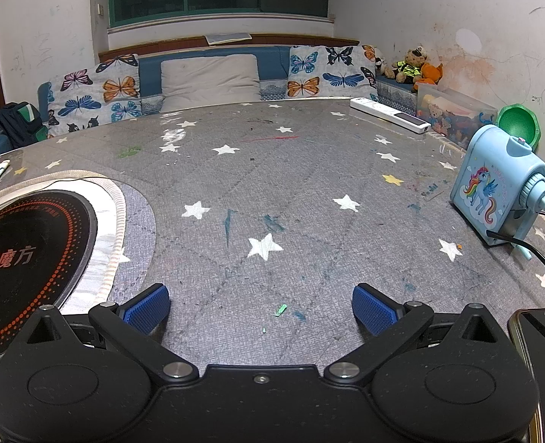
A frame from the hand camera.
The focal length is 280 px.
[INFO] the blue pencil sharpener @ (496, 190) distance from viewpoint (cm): 18.9
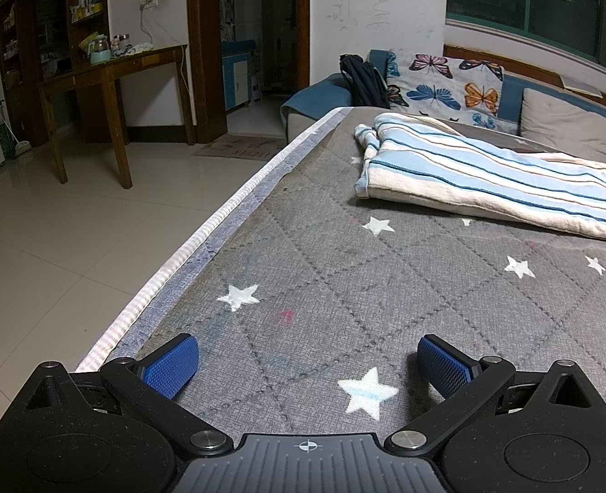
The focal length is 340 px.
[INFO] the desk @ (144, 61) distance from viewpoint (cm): 169.7
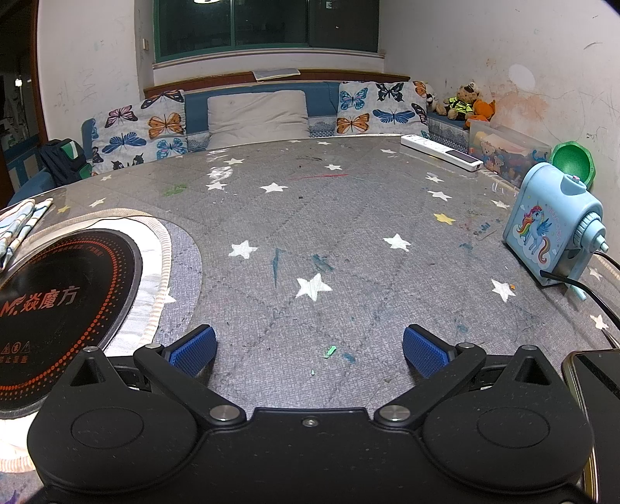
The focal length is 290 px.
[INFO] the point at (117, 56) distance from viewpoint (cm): 114.0
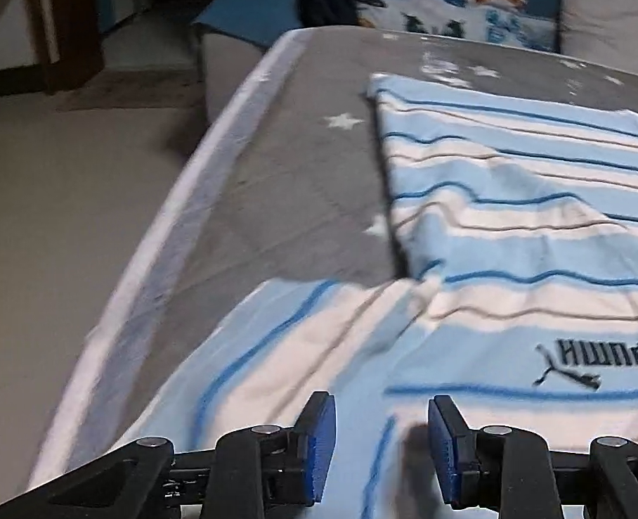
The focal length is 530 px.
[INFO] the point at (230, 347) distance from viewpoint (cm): 18.2
